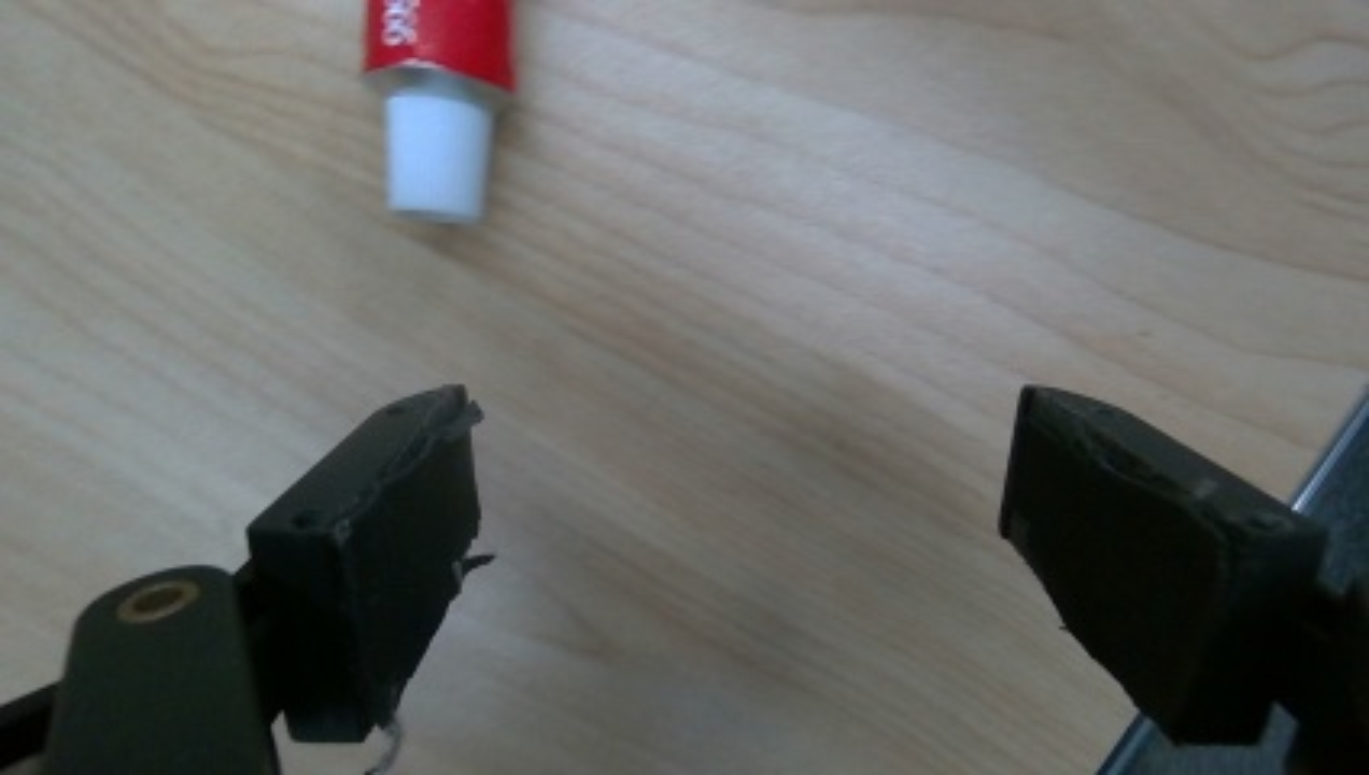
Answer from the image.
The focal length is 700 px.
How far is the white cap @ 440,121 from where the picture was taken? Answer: 9.6 centimeters
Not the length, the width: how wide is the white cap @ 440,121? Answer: 1.4 centimeters
